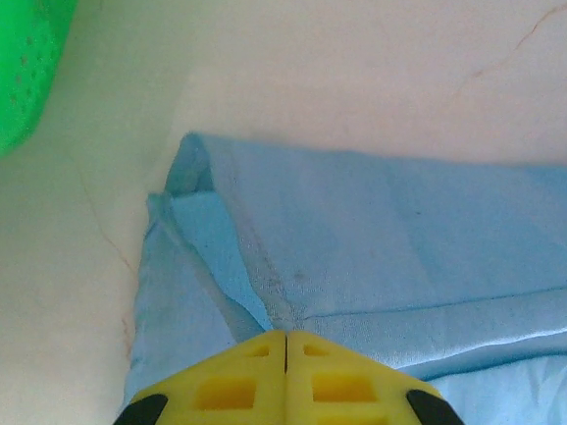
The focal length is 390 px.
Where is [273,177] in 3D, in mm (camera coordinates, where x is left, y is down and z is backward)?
(5, -17, -182)

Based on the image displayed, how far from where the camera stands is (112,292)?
199 mm

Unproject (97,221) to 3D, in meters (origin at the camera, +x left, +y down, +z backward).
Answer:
(0.094, 0.004, -0.193)

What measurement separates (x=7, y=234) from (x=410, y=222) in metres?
0.203

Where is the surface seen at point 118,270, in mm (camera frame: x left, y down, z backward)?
(85, 30, -198)

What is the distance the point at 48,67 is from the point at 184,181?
76mm

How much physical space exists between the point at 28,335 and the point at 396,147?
0.215 meters

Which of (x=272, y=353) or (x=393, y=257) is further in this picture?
(x=393, y=257)

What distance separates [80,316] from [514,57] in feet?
0.854

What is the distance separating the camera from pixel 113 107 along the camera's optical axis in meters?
0.186

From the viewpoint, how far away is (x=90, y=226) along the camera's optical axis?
193 mm

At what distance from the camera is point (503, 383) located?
0.216 meters

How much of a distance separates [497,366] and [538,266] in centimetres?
6.1

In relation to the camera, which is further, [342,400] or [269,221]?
[269,221]

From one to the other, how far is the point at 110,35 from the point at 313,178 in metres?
0.118

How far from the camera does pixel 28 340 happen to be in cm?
20.0

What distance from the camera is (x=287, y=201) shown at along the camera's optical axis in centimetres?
17.7

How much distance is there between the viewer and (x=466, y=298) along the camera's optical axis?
0.191 m

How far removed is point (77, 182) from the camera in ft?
0.622

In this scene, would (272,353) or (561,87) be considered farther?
(561,87)

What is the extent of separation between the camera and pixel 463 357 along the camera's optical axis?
209mm
